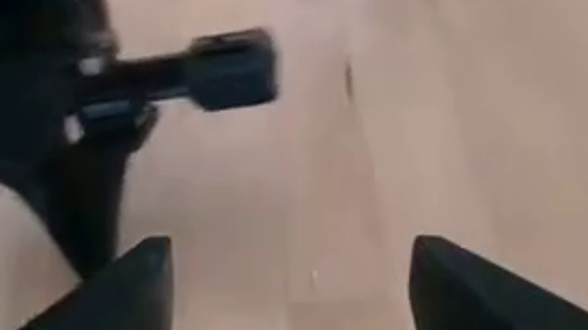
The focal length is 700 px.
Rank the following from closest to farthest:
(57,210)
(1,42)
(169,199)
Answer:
(1,42) < (57,210) < (169,199)

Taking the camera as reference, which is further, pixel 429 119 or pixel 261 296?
pixel 429 119

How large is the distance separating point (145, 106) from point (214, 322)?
9.9 centimetres

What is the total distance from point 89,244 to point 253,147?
0.333ft

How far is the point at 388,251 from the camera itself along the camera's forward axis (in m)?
0.32

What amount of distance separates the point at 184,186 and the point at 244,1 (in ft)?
0.44

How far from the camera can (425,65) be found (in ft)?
1.25

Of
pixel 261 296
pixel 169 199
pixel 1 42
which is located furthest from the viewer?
pixel 169 199

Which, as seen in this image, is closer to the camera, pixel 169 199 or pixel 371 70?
pixel 169 199

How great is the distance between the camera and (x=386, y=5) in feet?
1.34

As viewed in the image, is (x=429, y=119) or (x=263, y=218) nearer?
(x=263, y=218)

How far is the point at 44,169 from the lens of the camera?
0.865ft

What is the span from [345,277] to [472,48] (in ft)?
0.51

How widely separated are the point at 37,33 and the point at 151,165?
0.14 meters

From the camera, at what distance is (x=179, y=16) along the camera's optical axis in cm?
41.1

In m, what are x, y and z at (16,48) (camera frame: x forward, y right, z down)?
(0.206, -0.085, -0.035)

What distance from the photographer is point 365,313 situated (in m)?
0.30

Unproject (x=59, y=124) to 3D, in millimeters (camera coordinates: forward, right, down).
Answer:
(222, -77, -13)

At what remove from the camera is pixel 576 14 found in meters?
0.40

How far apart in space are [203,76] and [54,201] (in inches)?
3.21

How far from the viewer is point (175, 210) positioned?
333mm

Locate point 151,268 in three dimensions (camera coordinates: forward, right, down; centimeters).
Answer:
(8.9, -1.8, 1.3)

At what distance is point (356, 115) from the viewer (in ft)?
1.19
